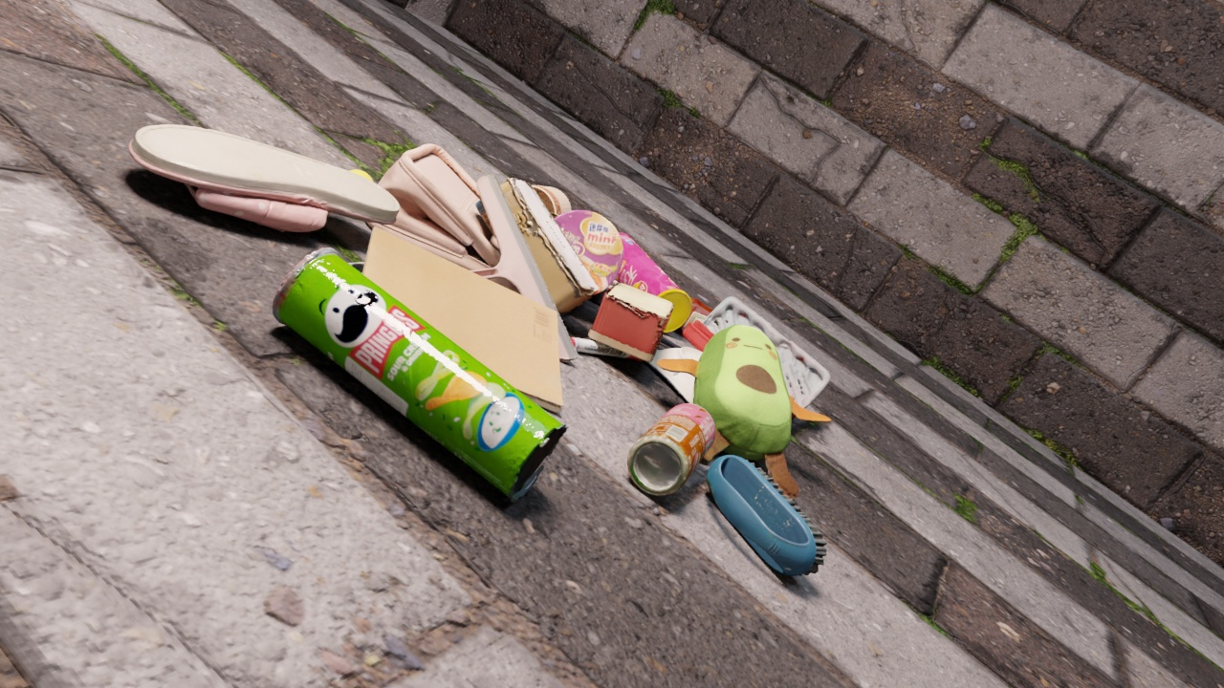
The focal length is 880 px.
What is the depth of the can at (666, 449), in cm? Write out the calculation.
Edge pixels: (708, 412), (636, 487)
Physical size across the line of sight ≈ 10.0 cm
Apparent size = sqrt((708 - 636)^2 + (487 - 412)^2) = 104 px
Distance = focal length * physical size / apparent size = 880 * 10.0 / 104 = 84.6 cm
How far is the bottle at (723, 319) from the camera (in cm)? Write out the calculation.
Edge pixels: (683, 337), (777, 331)
Physical size across the line of sight ≈ 14.7 cm
Apparent size = sqrt((777 - 683)^2 + (337 - 331)^2) = 94 px
Distance = focal length * physical size / apparent size = 880 * 14.7 / 94 = 137.6 cm
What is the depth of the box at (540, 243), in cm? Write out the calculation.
Edge pixels: (483, 177), (575, 308)
Physical size across the line of sight ≈ 19.3 cm
Apparent size = sqrt((575 - 483)^2 + (308 - 177)^2) = 160 px
Distance = focal length * physical size / apparent size = 880 * 19.3 / 160 = 106.2 cm
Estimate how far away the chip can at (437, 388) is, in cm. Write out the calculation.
Edge pixels: (289, 271), (543, 467)
Physical size across the line of sight ≈ 24.4 cm
Apparent size = sqrt((543 - 289)^2 + (467 - 271)^2) = 321 px
Distance = focal length * physical size / apparent size = 880 * 24.4 / 321 = 66.9 cm
